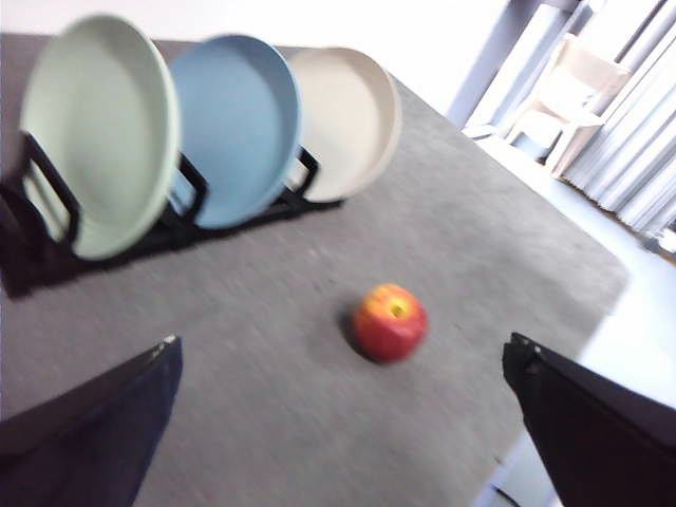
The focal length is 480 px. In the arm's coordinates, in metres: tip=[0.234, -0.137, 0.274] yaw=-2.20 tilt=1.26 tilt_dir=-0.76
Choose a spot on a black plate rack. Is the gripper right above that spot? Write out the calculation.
Black plate rack: at (32, 238)
Spot straight below the gripper: below the image
Error right in the image ≈ -0.197 m
Error up in the image ≈ 0.242 m
Image right, in the arm's axes = (cos(yaw), sin(yaw)) = (cos(-2.20), sin(-2.20)) = (-0.589, -0.808)
Image up, in the arm's axes = (-sin(yaw), cos(yaw)) = (0.808, -0.589)
Move = error right · image right + error up · image up = -0.197 · (-0.589, -0.808) + 0.242 · (0.808, -0.589) = (0.312, 0.017) m
Goal = tip + move = (0.234, -0.137) + (0.312, 0.017) = (0.546, -0.120) m
Length of the move = √(0.312² + 0.017²) = 0.312 m
Lined up (within 0.02 m)? 0.312 ≥ 0.02, so no
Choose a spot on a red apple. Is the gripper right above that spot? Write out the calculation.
Red apple: at (390, 322)
Spot straight below the gripper: below the image
Error right in the image ≈ 0.126 m
Error up in the image ≈ 0.226 m
Image right, in the arm's axes = (cos(yaw), sin(yaw)) = (cos(-2.20), sin(-2.20)) = (-0.589, -0.808)
Image up, in the arm's axes = (-sin(yaw), cos(yaw)) = (0.808, -0.589)
Move = error right · image right + error up · image up = 0.126 · (-0.589, -0.808) + 0.226 · (0.808, -0.589) = (0.108, -0.235) m
Goal = tip + move = (0.234, -0.137) + (0.108, -0.235) = (0.342, -0.372) m
Length of the move = √(0.108² + (-0.235)²) = 0.259 m
Lined up (within 0.02 m)? 0.259 ≥ 0.02, so no
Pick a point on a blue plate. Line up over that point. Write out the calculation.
Blue plate: at (238, 120)
Spot straight below the gripper: below the image
Error right in the image ≈ -0.066 m
Error up in the image ≈ 0.403 m
Image right, in the arm's axes = (cos(yaw), sin(yaw)) = (cos(-2.20), sin(-2.20)) = (-0.589, -0.808)
Image up, in the arm's axes = (-sin(yaw), cos(yaw)) = (0.808, -0.589)
Move = error right · image right + error up · image up = -0.066 · (-0.589, -0.808) + 0.403 · (0.808, -0.589) = (0.364, -0.184) m
Goal = tip + move = (0.234, -0.137) + (0.364, -0.184) = (0.598, -0.321) m
Length of the move = √(0.364² + (-0.184)²) = 0.408 m
Lined up before moving (within 0.02 m)? 0.408 ≥ 0.02, so no
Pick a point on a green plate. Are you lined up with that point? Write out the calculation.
Green plate: at (98, 131)
Spot straight below the gripper: below the image
Error right in the image ≈ -0.178 m
Error up in the image ≈ 0.327 m
Image right, in the arm's axes = (cos(yaw), sin(yaw)) = (cos(-2.20), sin(-2.20)) = (-0.589, -0.808)
Image up, in the arm's axes = (-sin(yaw), cos(yaw)) = (0.808, -0.589)
Move = error right · image right + error up · image up = -0.178 · (-0.589, -0.808) + 0.327 · (0.808, -0.589) = (0.369, -0.049) m
Goal = tip + move = (0.234, -0.137) + (0.369, -0.049) = (0.603, -0.186) m
Length of the move = √(0.369² + (-0.049)²) = 0.372 m
Lined up (within 0.02 m)? 0.372 ≥ 0.02, so no
